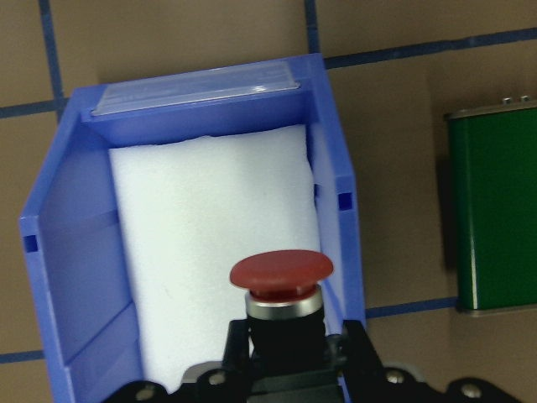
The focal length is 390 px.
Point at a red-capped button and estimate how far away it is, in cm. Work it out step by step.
Position in the image: (277, 276)
Opposite edges: (230, 278), (330, 273)
Size in pixels = √((330 - 230)² + (278 - 273)²) = 100 px
Actual size ≈ 4.1 cm
Distance from the camera = focal length × actual size / size in pixels = 390 × 4.1 / 100 = 16.0 cm
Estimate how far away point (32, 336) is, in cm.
38.5
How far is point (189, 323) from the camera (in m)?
0.351
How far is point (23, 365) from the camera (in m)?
0.389
